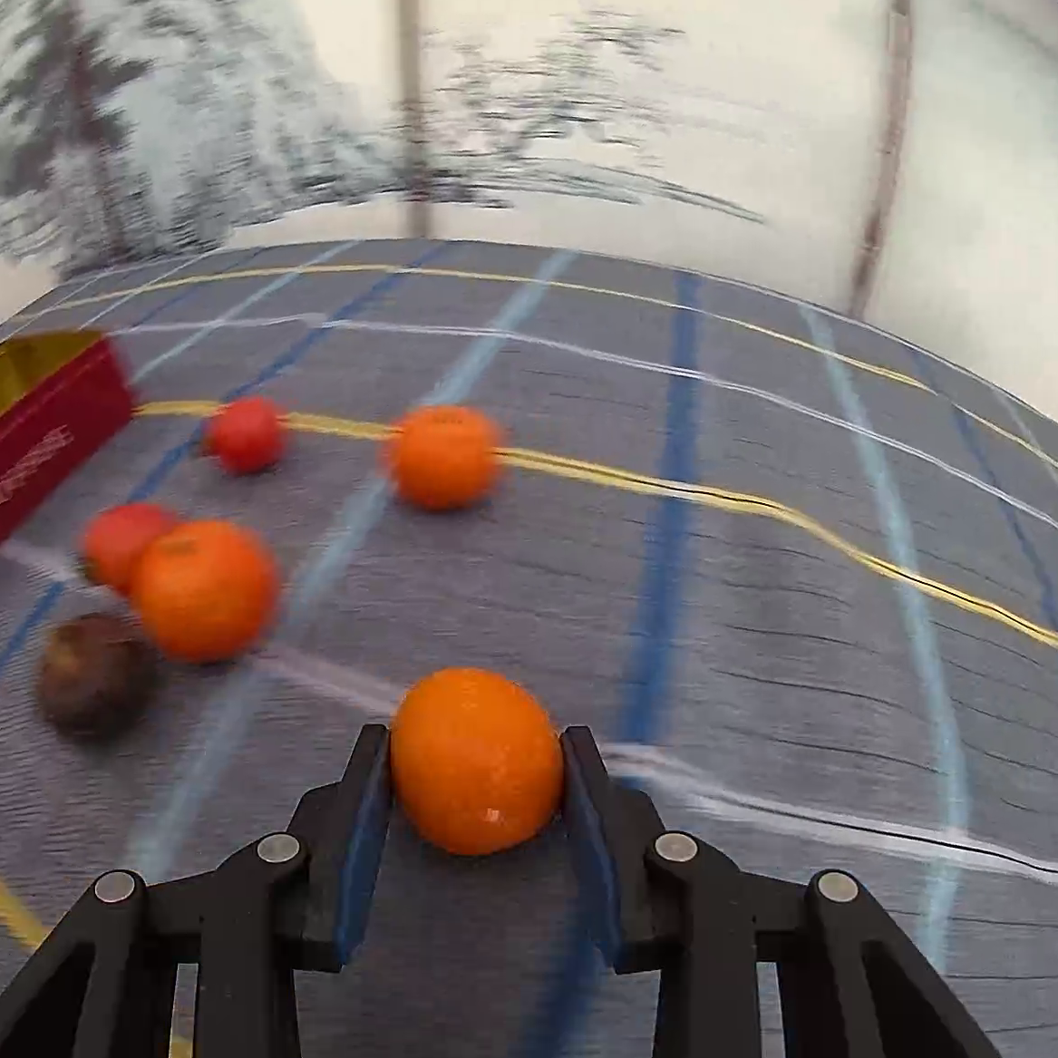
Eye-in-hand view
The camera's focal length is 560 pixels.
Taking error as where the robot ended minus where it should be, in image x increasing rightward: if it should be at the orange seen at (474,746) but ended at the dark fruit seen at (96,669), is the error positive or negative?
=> negative
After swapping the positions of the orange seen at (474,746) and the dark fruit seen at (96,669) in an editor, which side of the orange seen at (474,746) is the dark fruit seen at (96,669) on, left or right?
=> right
